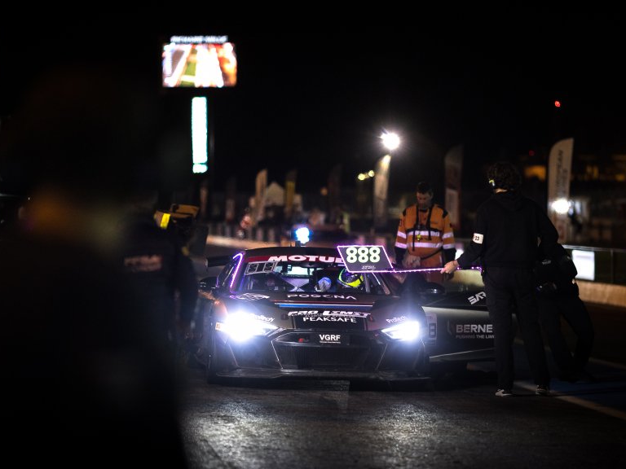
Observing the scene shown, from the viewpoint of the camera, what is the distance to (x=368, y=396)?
29.0 ft

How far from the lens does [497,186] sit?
8990mm

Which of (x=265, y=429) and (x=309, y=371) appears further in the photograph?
(x=309, y=371)

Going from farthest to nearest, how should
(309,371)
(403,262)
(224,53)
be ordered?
(224,53) → (403,262) → (309,371)

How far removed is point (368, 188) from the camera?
71102 millimetres

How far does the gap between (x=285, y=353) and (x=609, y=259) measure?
45.2 ft

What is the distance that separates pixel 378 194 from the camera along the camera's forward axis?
39.9 metres

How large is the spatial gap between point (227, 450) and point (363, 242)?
26.5 meters

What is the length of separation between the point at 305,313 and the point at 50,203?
15040 millimetres

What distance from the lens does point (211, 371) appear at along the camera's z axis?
922 centimetres

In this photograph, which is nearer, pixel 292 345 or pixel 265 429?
pixel 265 429

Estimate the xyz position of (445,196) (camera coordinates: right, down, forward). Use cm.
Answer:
(391, -112, 3232)

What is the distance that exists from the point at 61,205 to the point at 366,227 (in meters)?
24.9

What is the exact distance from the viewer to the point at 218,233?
72108 millimetres

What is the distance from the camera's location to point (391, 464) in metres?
6.11

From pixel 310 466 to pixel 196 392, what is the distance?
9.48 feet

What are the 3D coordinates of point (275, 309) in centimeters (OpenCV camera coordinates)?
(-32, 63, 923)

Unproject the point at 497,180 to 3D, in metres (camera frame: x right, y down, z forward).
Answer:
(1.51, -0.44, 8.96)

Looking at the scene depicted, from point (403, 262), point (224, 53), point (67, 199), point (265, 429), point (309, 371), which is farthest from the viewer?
point (224, 53)

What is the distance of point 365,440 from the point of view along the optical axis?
6853 millimetres

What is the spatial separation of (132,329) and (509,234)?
3.15m

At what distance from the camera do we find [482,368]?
10895 mm

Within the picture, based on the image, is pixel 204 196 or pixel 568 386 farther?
pixel 204 196
